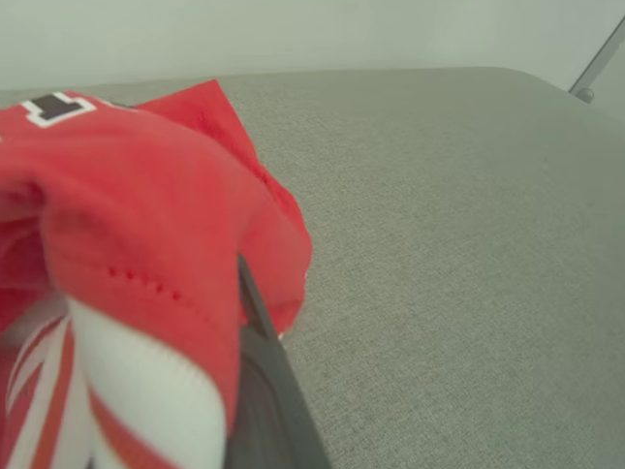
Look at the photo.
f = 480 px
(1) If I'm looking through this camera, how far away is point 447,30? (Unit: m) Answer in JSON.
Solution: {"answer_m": 0.676}
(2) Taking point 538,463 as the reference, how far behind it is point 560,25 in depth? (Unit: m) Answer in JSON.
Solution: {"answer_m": 0.569}
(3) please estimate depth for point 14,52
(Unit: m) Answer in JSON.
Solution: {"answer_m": 0.394}
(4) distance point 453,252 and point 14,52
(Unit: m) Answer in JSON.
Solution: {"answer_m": 0.405}
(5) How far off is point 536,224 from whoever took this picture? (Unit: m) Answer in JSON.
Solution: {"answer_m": 0.373}
